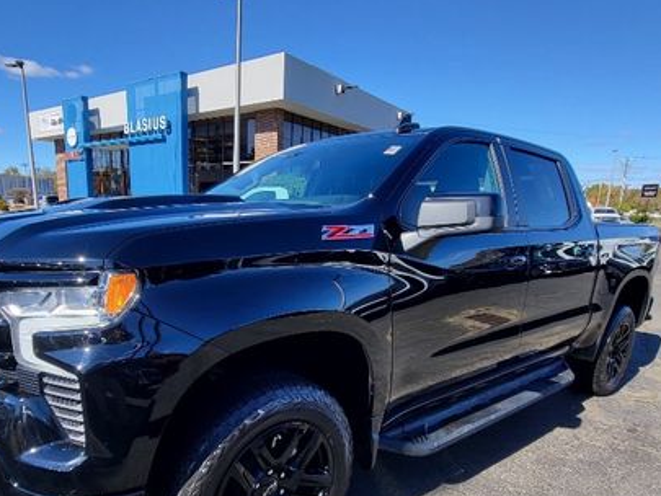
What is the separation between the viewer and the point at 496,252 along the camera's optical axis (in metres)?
2.98

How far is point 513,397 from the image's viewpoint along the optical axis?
3262 mm

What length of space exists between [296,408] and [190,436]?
42cm

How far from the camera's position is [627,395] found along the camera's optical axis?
15.6 ft

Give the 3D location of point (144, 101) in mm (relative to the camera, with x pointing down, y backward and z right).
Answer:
(-5916, -20978, -7648)

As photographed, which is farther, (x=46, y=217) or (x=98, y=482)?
(x=46, y=217)

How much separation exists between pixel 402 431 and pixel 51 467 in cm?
165

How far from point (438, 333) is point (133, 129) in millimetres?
21480

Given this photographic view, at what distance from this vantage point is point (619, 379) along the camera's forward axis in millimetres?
4879

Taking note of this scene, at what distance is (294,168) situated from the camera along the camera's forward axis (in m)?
3.22

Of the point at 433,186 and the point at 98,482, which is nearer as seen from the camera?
the point at 98,482

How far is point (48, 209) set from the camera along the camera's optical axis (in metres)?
2.30

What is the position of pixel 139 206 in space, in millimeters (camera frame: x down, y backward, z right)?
(-191, -2319, -885)

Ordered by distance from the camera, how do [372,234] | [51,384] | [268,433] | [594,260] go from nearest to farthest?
[51,384], [268,433], [372,234], [594,260]

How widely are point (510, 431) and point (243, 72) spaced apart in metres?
17.8

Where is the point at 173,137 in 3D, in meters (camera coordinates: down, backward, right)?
(-4.26, -20.05, -6.17)

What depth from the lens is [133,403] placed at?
148 cm

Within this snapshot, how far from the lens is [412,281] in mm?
2389

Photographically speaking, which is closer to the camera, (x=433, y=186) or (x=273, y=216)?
(x=273, y=216)

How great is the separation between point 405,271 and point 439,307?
1.09 ft

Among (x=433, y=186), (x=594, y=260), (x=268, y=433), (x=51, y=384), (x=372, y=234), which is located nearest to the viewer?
(x=51, y=384)

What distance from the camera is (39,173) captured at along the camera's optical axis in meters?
64.3

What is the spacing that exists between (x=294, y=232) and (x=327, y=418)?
77cm
